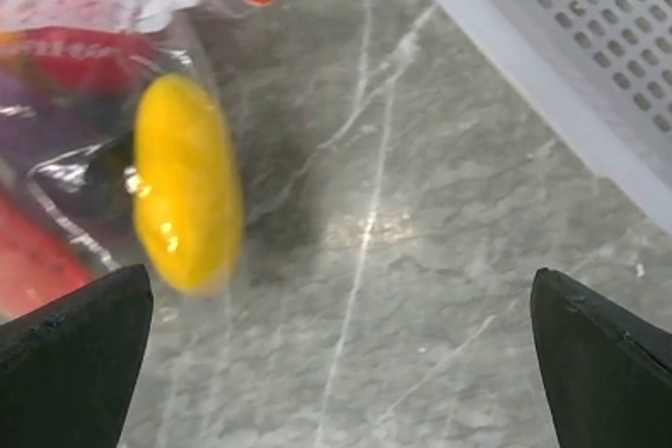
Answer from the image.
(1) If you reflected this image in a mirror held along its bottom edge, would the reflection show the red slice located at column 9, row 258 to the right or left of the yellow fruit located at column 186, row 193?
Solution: Left.
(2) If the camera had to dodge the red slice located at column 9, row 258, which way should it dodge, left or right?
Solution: Right.
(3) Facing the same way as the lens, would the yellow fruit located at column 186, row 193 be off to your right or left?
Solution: Left.
